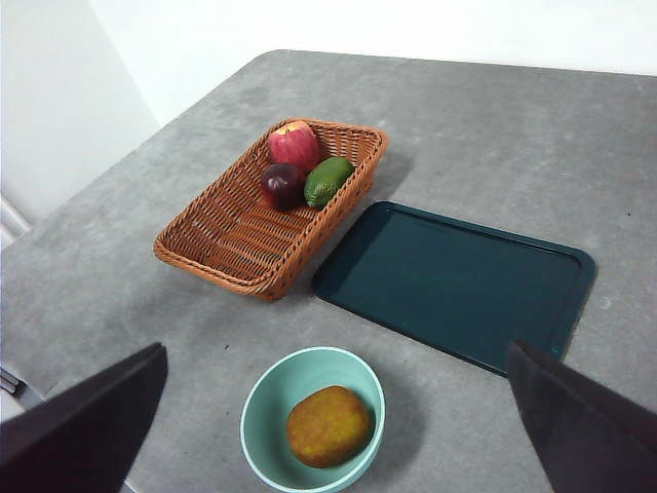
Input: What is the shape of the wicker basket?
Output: Rectangular with rounded corners.
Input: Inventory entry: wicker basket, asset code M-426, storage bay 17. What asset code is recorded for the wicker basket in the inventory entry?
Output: The recorded asset code is M-426.
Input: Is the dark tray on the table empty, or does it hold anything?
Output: It is empty.
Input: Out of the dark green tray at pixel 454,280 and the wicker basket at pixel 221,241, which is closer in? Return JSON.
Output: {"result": "dark green tray"}
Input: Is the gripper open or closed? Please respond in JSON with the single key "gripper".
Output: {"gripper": "open"}
